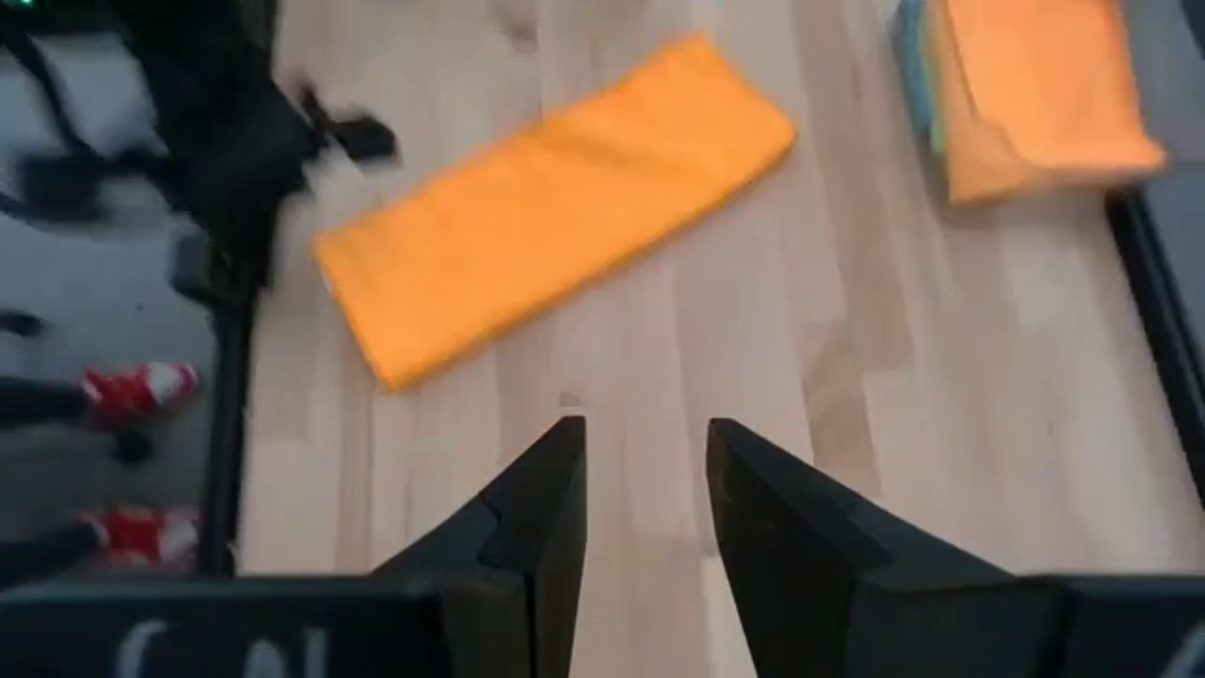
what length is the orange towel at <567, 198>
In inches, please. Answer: Approx. 15.1 inches
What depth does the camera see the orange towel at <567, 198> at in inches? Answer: Approx. 20.2 inches
